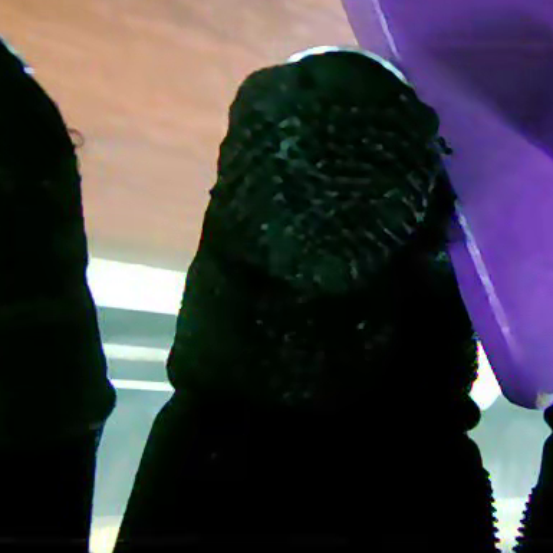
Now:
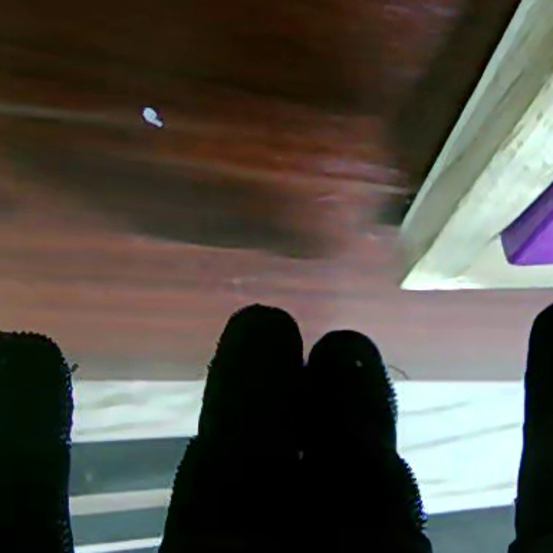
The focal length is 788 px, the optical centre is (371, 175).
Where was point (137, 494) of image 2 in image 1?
[128, 349]
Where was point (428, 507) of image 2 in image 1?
hidden
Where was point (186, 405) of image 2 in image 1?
[172, 291]
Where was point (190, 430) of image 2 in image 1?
[172, 309]
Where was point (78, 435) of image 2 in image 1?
[93, 300]
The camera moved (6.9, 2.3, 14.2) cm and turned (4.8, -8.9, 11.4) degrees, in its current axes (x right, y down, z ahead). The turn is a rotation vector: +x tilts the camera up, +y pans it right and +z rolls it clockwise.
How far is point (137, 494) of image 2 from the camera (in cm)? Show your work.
Same point in image 1: (128, 349)
Lens distortion: small
Corrected for the turn = (128, 349) rotated by (-4.8, 8.9, -11.4) degrees = (297, 445)
Parallax in x = 297 - 137 = 160 px
Pixels from centre = 297 - 371 = -74 px
Depth = (focal length × move right - pixels from centre × move ahead) / parallax = (788 × 6.9 - (-74) × 14.2) / 160 = (5437.2 - (-1050.8)) / 160 = 6488 / 160 = 40.5 cm
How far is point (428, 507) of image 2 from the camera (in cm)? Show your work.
Same point in image 1: hidden, so can't triangulate
Estimated depth ≈ 47.8 cm
